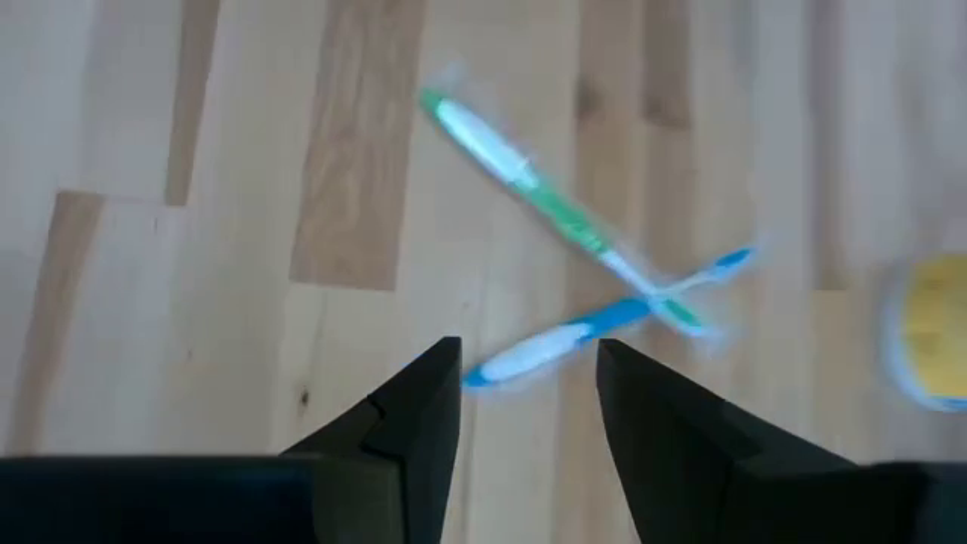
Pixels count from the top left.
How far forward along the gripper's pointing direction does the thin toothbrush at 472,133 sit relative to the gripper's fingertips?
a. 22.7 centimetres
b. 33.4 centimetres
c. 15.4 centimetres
c.
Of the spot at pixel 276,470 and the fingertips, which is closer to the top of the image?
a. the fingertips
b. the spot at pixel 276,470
a.
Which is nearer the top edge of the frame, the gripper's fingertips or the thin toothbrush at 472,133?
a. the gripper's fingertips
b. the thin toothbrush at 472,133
b.
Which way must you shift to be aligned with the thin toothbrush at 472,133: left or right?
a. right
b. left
b.
